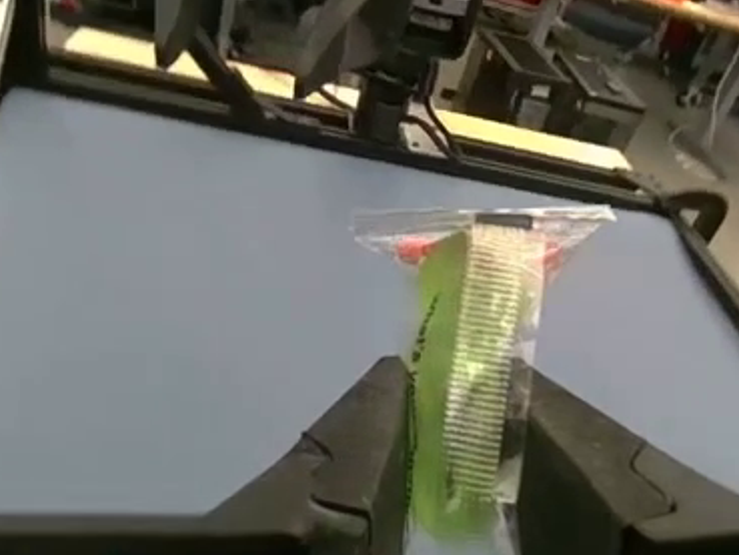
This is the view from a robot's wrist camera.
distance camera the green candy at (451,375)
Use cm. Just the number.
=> 9.3
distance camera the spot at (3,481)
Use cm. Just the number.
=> 33.5
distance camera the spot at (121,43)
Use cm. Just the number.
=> 74.4
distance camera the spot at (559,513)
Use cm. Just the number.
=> 7.4
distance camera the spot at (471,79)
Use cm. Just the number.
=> 252.6
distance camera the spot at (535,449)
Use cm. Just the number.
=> 8.1
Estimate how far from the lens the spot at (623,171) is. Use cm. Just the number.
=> 80.7
